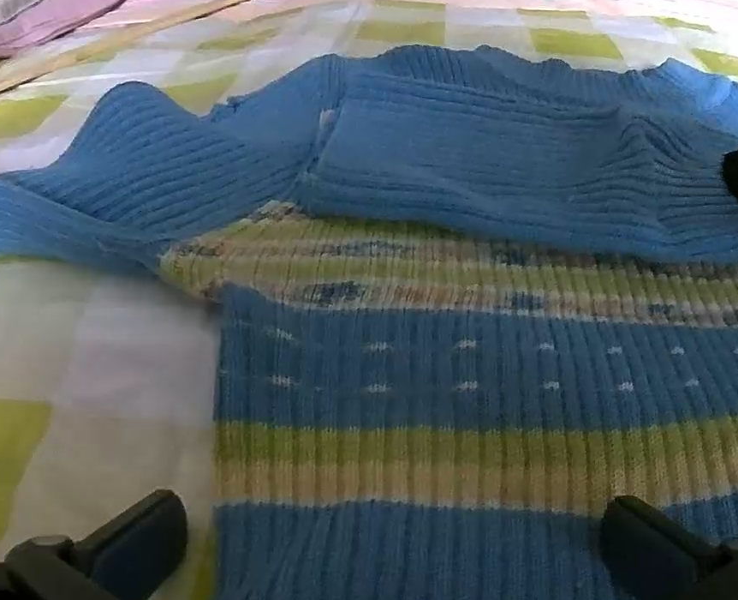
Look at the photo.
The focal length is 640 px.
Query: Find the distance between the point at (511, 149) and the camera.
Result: 23 cm
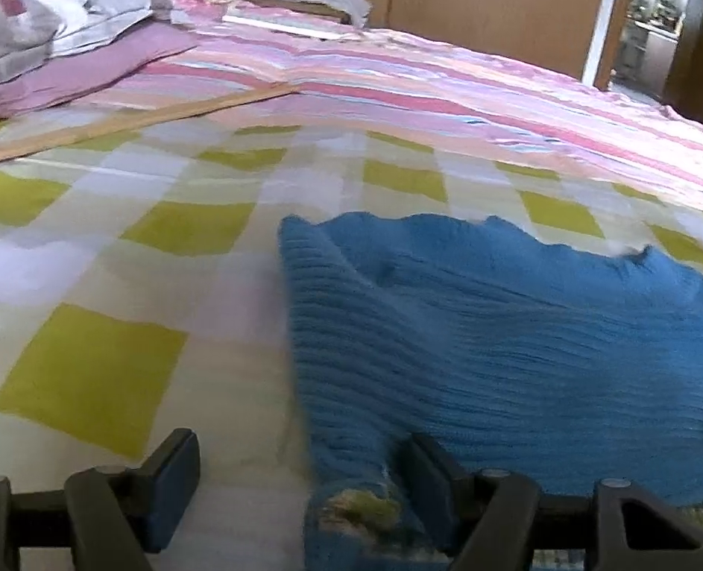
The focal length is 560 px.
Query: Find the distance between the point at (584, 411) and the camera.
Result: 18 cm
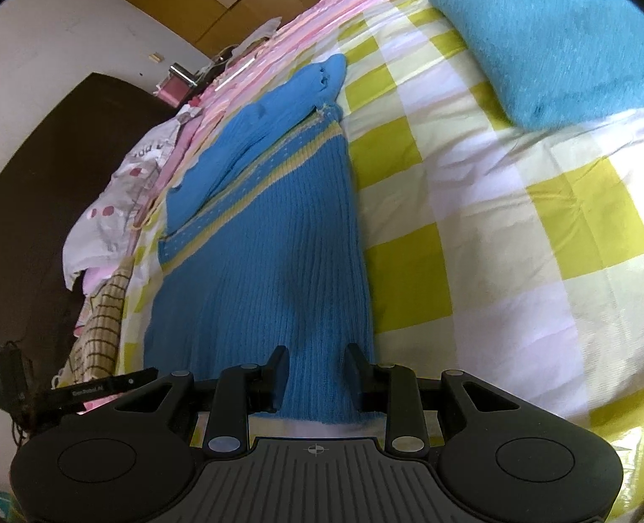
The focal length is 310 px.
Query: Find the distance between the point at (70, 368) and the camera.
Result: 56 cm
